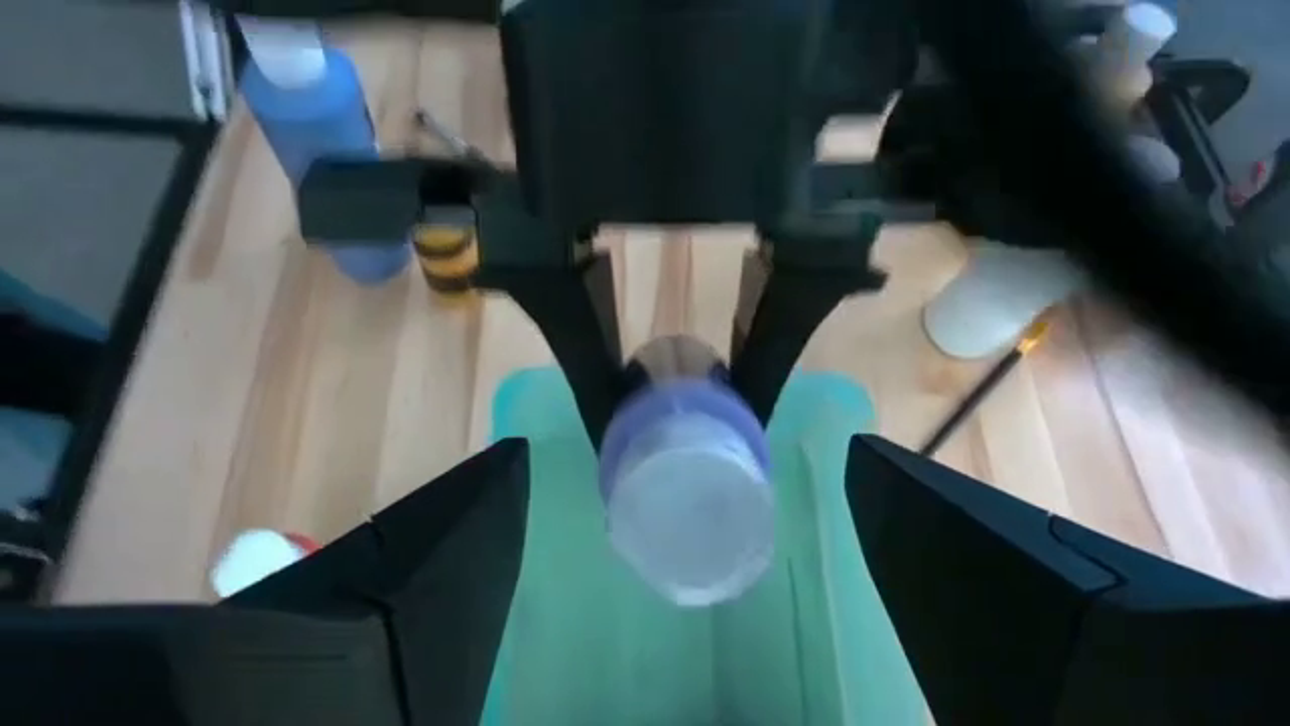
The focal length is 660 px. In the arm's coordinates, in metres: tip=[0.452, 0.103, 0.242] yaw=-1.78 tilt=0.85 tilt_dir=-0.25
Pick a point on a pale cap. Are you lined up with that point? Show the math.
Pale cap: pixel (690, 501)
Where the gripper would land, going straight down: (705, 469)
Error right in the image ≈ -0.003 m
Error up in the image ≈ -0.007 m
Image right, in the arm's axes = (cos(yaw), sin(yaw)) = (cos(-1.78), sin(-1.78)) = (-0.208, -0.978)
Image up, in the arm's axes = (-sin(yaw), cos(yaw)) = (0.978, -0.208)
Move = error right * image right + error up * image up = -0.003 * (-0.208, -0.978) + (-0.007) * (0.978, -0.208) = (-0.006, 0.004) m
New position = tip + move = (0.452, 0.103) + (-0.006, 0.004) = (0.446, 0.107) m
Distance to move = sqrt((-0.006)^2 + 0.004^2) = 0.007 m
Lined up (within 0.02 m)? 0.007 < 0.02, so yes
